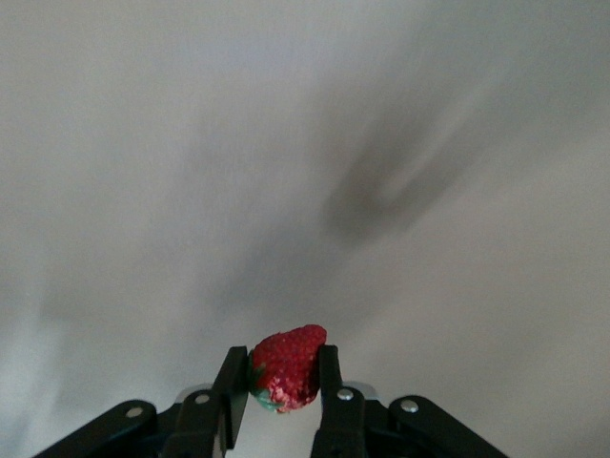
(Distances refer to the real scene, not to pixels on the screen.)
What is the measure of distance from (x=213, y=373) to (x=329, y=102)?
0.212 metres

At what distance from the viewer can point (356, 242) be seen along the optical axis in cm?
21.8

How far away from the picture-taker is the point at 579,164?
0.187m

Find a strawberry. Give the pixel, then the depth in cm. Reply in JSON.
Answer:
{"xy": [287, 366], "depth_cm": 14.5}

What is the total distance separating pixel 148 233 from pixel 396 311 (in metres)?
0.163

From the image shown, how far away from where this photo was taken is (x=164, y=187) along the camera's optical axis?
0.209 meters

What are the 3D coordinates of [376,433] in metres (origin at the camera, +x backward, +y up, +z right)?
(-0.105, -0.058, 0.020)

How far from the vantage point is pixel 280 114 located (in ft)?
0.612

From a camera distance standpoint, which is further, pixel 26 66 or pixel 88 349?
pixel 88 349

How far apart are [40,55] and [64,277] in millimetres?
137

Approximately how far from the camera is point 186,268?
9.22 inches

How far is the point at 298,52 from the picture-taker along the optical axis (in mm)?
173

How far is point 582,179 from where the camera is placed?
7.50 inches

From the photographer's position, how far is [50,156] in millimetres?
204

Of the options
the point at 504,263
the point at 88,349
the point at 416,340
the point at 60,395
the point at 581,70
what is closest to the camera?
the point at 581,70

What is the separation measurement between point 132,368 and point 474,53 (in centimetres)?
30.4

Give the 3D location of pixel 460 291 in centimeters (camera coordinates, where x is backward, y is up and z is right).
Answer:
(-22.9, -3.8, 9.5)

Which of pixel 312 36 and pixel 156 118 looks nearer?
pixel 312 36
